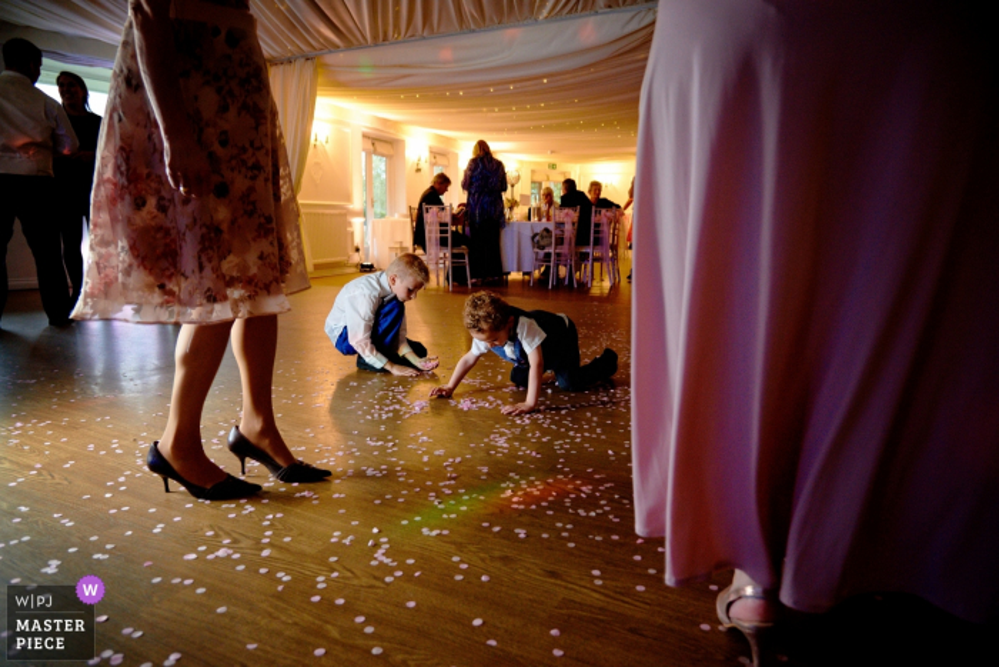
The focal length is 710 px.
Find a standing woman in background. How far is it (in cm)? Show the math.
Location: (76, 174)
Endpoints: (73, 303), (76, 74)
Span in pixels = √((76 − 73)² + (303 − 74)²) = 229 px
Actual span ≈ 137.5 cm
Depth = focal length × actual span / span in pixels = 710 × 137.5 / 229 = 426.3 cm
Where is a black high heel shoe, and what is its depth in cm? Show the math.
Location: (193, 489)
Endpoints: (146, 463), (254, 493)
Span in pixels = √((254 − 146)² + (493 − 463)²) = 112 px
Actual span ≈ 25.8 cm
Depth = focal length × actual span / span in pixels = 710 × 25.8 / 112 = 163.6 cm
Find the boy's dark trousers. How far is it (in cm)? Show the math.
Location: (564, 362)
Endpoints: (504, 356), (615, 367)
Span in pixels = √((615 − 504)² + (367 − 356)²) = 112 px
Actual span ≈ 41.2 cm
Depth = focal length × actual span / span in pixels = 710 × 41.2 / 112 = 261.2 cm
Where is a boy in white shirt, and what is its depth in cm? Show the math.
Location: (527, 349)
Endpoints: (465, 327), (615, 372)
Span in pixels = √((615 − 465)² + (372 − 327)²) = 157 px
Actual span ≈ 52.7 cm
Depth = focal length × actual span / span in pixels = 710 × 52.7 / 157 = 238.3 cm
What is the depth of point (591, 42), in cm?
583.4
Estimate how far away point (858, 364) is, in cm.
100.0
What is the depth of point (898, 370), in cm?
99.0
